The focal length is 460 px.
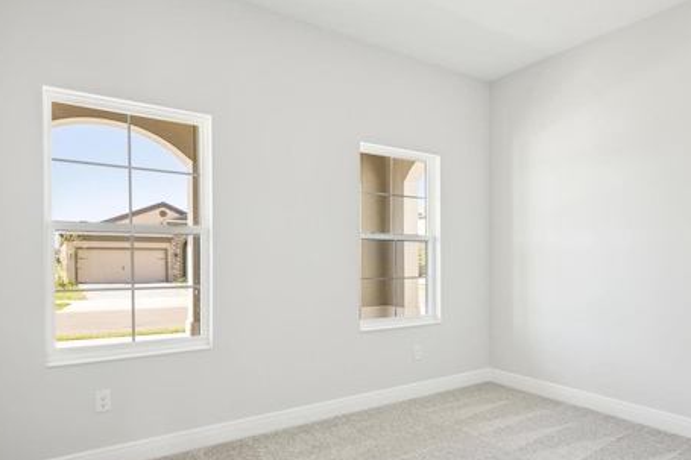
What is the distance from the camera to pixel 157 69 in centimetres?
298

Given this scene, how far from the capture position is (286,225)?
3.34m

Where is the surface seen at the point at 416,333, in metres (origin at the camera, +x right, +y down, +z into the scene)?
(0.62, 0.90, 3.92)

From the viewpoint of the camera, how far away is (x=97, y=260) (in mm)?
2887

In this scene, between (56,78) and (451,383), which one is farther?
(451,383)

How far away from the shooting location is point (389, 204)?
408 cm

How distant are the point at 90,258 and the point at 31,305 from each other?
0.40 meters

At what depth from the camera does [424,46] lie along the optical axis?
3.80 meters

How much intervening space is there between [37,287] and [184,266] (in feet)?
2.58

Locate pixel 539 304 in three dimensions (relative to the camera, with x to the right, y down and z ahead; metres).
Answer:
(1.70, 0.65, 3.87)

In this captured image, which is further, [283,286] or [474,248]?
[474,248]

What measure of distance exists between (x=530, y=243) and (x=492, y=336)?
3.24 feet

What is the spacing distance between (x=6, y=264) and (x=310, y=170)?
183cm

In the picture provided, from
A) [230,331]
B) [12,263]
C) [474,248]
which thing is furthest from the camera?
[474,248]

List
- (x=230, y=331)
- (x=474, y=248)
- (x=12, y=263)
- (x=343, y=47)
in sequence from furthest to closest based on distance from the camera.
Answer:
(x=474, y=248), (x=343, y=47), (x=230, y=331), (x=12, y=263)

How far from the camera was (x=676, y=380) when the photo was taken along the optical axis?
2879 millimetres

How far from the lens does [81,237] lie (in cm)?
287

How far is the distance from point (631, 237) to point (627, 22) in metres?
1.56

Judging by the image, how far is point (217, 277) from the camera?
3.07 m

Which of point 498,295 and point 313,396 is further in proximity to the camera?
point 498,295

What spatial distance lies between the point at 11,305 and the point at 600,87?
409cm

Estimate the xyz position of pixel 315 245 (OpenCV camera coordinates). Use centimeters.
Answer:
(-21, 12, 345)

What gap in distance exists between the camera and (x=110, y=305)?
9.48ft
